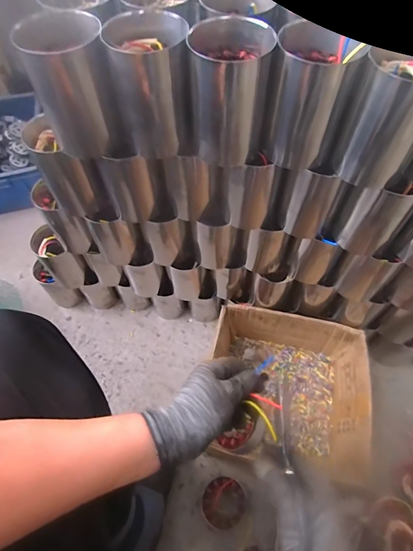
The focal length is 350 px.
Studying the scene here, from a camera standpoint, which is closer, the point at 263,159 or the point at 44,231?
the point at 263,159

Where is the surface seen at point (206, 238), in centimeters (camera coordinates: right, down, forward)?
(0.0, -6.6, 61.8)

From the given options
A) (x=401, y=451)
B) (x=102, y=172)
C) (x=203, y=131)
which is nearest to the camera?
(x=203, y=131)

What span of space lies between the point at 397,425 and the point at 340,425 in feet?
0.434

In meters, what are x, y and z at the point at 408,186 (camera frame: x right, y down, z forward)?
(0.266, -0.117, 0.456)

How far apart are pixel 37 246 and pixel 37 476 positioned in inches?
21.08

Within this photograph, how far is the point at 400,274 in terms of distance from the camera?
0.569m

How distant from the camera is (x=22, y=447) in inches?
11.48

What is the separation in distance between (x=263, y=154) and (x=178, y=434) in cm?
34.9

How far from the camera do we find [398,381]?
0.802m

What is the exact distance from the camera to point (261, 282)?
2.295 ft

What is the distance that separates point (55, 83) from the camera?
0.391 metres

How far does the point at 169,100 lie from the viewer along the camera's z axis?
1.329 feet

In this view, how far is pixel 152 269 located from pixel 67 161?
0.897 ft

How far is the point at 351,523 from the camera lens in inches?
24.60

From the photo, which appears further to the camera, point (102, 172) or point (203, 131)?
point (102, 172)

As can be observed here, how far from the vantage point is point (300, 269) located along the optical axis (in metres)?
0.651

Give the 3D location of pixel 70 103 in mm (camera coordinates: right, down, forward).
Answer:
(-161, -204, 411)

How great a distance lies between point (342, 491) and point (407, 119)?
63.7 cm

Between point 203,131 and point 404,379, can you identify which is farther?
point 404,379

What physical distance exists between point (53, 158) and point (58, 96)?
10.3 centimetres

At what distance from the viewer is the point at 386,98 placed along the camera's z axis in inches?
13.85

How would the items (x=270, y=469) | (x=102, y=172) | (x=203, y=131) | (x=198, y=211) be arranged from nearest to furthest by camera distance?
(x=270, y=469), (x=203, y=131), (x=102, y=172), (x=198, y=211)
